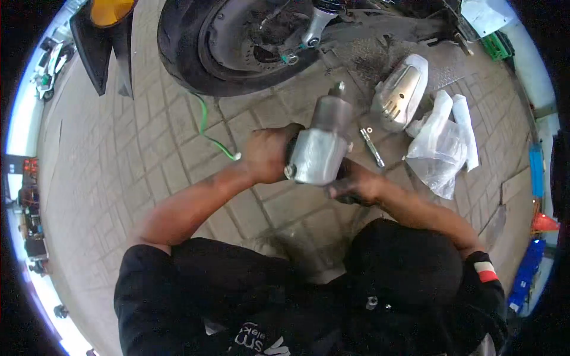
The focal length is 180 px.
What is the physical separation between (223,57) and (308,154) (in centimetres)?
29.0

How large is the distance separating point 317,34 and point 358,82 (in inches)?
16.44

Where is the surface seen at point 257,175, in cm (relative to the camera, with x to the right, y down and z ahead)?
(-4.5, 0.0, 28.2)

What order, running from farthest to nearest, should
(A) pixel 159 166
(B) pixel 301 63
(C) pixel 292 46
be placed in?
(A) pixel 159 166
(B) pixel 301 63
(C) pixel 292 46

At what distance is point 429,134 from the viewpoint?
0.482 metres

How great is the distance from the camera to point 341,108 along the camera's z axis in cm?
25.5

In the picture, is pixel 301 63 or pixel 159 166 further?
pixel 159 166

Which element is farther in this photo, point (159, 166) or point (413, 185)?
point (159, 166)

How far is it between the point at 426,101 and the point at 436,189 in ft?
1.237

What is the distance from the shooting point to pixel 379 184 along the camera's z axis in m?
0.278

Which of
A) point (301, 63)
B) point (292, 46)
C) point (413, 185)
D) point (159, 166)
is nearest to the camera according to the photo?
point (292, 46)

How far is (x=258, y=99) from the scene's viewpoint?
2.041 feet

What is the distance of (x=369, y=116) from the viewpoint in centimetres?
59.6

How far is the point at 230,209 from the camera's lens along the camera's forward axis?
23.89 inches

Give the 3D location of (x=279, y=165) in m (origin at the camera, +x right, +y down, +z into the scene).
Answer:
(-0.010, -0.018, 0.291)

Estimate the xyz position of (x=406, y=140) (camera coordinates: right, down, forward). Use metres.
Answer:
(0.458, -0.136, 0.579)

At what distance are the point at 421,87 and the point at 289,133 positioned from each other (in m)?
0.648

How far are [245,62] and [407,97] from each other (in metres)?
0.541

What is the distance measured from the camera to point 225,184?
10.60 inches

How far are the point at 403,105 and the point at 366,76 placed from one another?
0.608 feet

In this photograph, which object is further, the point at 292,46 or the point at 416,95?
the point at 416,95

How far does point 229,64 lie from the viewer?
0.348 m

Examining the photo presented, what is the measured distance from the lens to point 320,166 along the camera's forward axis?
25.6 cm
